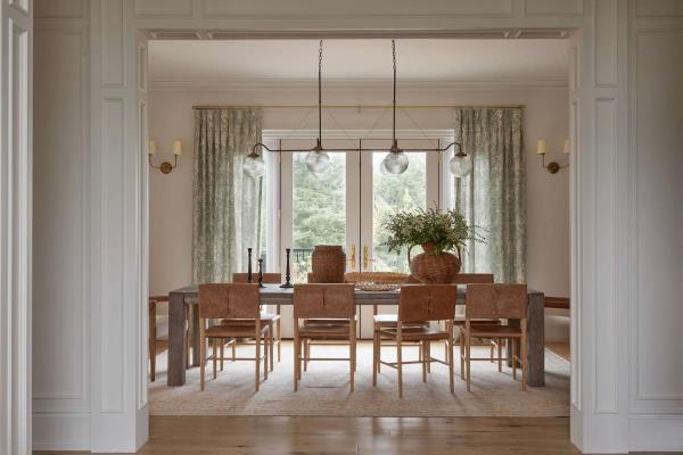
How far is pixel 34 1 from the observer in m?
3.62

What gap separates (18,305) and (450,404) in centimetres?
304

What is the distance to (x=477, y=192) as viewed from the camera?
7.25 metres

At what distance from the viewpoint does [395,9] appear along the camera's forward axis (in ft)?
11.9

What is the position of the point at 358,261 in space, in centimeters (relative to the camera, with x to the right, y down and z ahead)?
(19, 40, 745)

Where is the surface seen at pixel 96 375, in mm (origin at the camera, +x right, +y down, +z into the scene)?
(-1395, 845, 3586)

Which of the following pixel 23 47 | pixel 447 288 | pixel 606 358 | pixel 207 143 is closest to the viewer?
pixel 23 47

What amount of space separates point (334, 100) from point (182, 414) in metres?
4.18

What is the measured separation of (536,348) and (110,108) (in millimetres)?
3695

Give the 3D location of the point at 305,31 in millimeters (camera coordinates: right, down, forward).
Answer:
(-209, -1143, 3670)

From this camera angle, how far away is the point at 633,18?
3637mm

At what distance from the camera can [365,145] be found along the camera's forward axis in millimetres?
7406

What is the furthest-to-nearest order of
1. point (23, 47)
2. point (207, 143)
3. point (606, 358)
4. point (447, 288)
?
1. point (207, 143)
2. point (447, 288)
3. point (606, 358)
4. point (23, 47)

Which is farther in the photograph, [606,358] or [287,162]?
[287,162]

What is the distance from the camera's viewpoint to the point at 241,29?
362cm

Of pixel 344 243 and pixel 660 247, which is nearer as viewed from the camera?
pixel 660 247

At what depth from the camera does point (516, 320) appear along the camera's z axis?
5.49m

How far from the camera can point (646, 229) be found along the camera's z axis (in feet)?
12.0

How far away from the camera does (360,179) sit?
7449mm

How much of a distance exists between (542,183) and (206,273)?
400cm

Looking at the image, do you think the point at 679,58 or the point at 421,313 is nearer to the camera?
the point at 679,58

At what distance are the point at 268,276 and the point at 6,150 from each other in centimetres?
363

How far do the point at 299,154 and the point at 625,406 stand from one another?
4828mm
